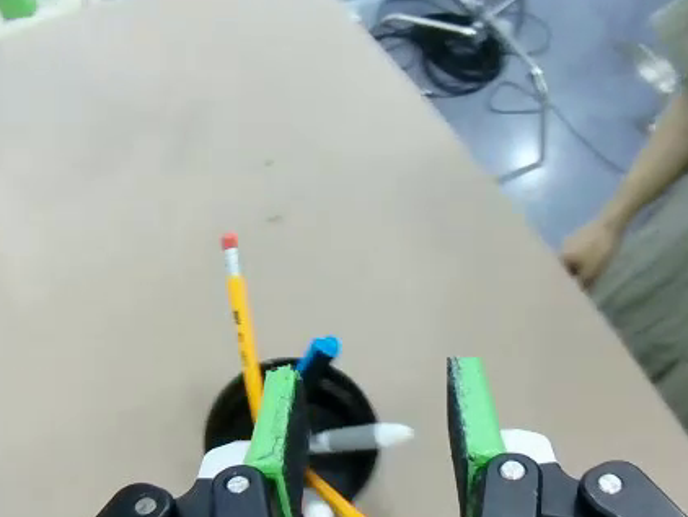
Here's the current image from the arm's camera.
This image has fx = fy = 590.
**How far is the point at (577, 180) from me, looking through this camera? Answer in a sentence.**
I'd say 173.4 cm.

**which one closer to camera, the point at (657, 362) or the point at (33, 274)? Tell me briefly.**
the point at (33, 274)

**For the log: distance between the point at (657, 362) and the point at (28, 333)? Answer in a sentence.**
They're about 52.8 cm apart.

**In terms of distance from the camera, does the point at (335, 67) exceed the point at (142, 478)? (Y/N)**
Y

